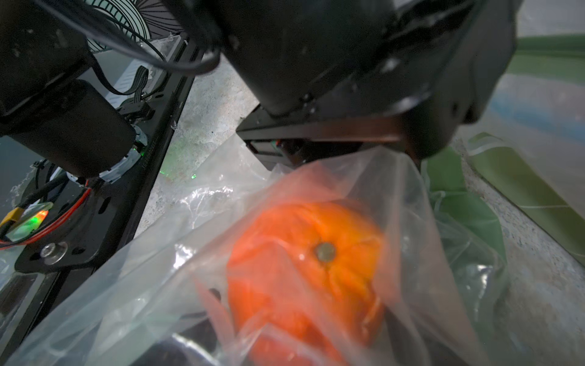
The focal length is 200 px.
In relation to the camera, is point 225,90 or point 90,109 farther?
point 225,90

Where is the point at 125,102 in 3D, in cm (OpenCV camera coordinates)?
(-22.1, -9.4, 26.3)

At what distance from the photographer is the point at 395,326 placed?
81 millimetres

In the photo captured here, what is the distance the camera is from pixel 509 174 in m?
0.14

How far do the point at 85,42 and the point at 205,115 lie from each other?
4.06 inches

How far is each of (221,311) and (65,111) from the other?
0.18 m

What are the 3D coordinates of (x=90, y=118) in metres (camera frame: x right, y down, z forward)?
(-0.163, -0.046, 0.161)

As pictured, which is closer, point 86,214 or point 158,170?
point 86,214

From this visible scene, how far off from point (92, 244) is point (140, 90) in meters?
0.18

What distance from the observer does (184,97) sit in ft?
0.86

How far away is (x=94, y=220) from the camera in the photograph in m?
0.16

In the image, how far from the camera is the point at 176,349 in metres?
0.06

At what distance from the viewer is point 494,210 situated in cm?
13.2

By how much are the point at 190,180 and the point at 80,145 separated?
81 mm

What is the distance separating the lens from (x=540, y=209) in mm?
125

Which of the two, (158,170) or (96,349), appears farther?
(158,170)

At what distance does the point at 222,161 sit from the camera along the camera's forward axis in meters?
0.19
